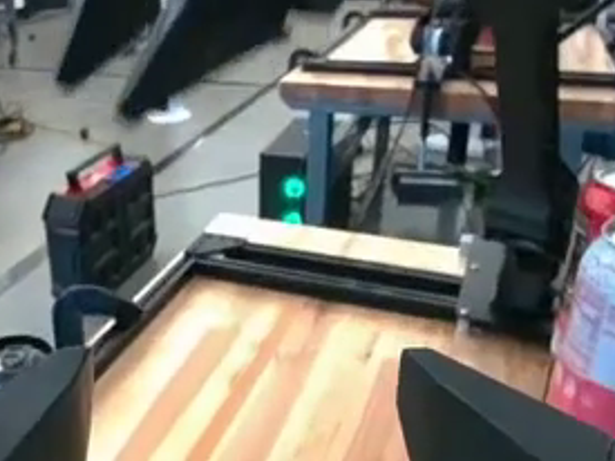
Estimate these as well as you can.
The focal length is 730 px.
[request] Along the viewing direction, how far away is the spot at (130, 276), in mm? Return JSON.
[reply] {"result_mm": 2678}
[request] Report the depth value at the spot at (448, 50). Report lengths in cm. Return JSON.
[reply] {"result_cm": 182.5}
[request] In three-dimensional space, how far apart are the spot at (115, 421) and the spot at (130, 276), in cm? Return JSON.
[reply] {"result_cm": 212.1}
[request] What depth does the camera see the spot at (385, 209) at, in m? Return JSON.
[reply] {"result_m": 3.002}
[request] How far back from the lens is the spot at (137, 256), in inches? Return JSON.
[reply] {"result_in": 105.8}
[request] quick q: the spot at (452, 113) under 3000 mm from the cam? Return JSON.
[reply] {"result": true}
